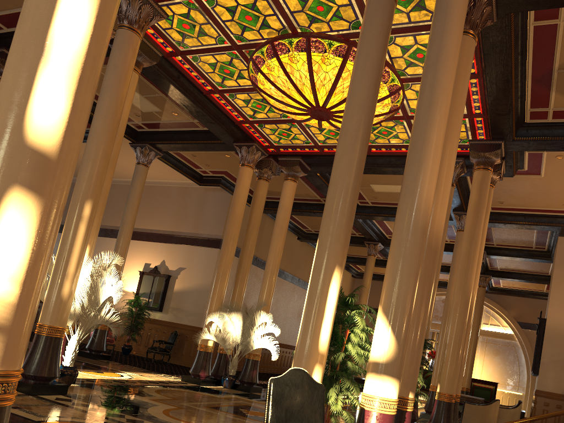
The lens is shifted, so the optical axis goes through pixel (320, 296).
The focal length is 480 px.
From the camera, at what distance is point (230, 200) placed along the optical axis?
16.2 meters

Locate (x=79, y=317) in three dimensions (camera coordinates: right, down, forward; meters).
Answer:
(-3.59, 0.31, 7.16)

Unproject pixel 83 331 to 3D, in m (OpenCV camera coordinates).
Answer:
(-3.54, 0.53, 7.21)

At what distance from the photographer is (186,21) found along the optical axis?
26.1ft

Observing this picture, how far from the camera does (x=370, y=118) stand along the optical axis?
5.32m

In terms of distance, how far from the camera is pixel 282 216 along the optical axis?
12.0m

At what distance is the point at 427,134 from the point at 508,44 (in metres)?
2.99

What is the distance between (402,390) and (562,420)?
10191mm

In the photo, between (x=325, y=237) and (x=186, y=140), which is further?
(x=186, y=140)

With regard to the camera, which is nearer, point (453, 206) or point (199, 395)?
point (199, 395)

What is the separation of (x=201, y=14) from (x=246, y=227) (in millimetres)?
5427

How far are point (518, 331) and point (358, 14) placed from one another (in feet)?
67.7

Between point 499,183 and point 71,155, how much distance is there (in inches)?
458

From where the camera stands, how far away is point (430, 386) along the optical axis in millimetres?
13249

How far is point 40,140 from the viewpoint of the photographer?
6.41 feet

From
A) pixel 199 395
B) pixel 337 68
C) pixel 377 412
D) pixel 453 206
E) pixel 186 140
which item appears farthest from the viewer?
pixel 453 206

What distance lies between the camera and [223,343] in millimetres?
11257

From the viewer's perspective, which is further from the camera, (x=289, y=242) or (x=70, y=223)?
(x=289, y=242)

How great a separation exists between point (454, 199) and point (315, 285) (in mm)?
8917

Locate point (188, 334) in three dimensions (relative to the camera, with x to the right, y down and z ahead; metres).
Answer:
(-4.33, 1.23, 15.81)

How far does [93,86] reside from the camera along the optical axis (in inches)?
84.7

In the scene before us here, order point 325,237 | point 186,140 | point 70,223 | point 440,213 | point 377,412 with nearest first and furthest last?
point 377,412, point 325,237, point 440,213, point 70,223, point 186,140

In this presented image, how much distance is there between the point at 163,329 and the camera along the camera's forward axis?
53.2 ft
